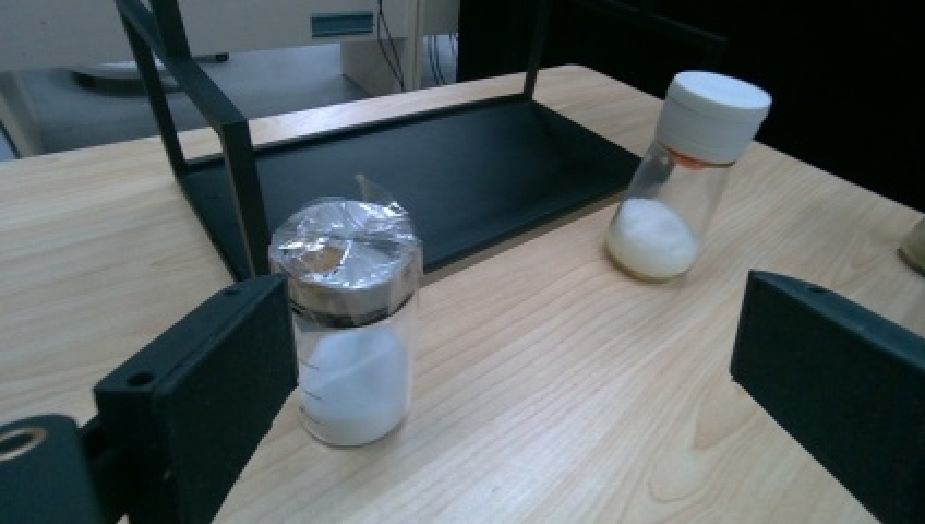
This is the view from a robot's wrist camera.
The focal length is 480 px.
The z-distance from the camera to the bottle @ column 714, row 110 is 26 cm.
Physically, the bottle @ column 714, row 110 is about 14 cm in length.
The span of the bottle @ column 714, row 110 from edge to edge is 5 cm.
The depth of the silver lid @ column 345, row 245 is 17 cm.
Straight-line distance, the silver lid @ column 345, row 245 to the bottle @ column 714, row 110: 21 cm.
